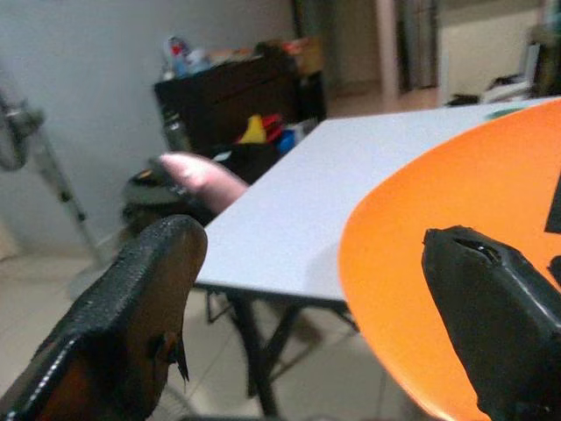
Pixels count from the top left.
The depth offset of point (x=244, y=272) relative to point (x=95, y=324) is 33.6 centimeters.
Measured from the camera, point (x=546, y=397) is 6.0 centimeters away.
The z-distance from the camera to point (x=536, y=403) is 6.2 centimeters.
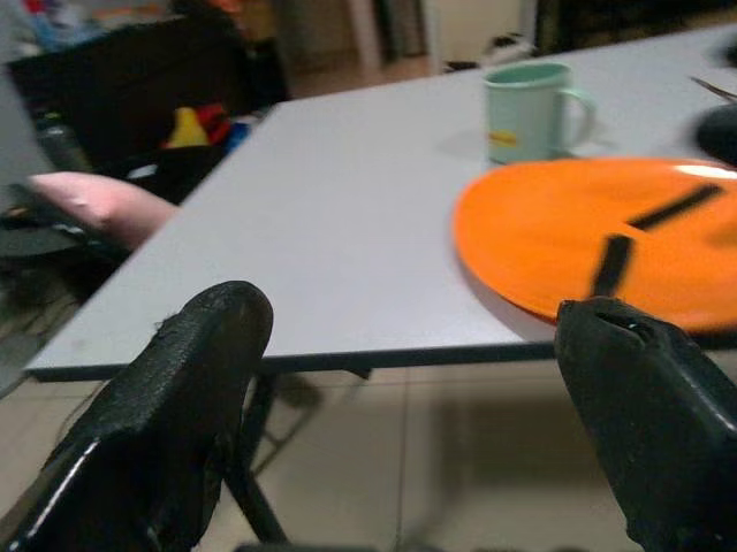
The depth offset of point (x=130, y=294) relative to point (x=589, y=305) is 31.6 centimeters.
Measured from the camera, point (x=578, y=159) is 41.3 centimeters away.
The z-distance from the camera to point (x=371, y=315) is 31.3 centimeters.
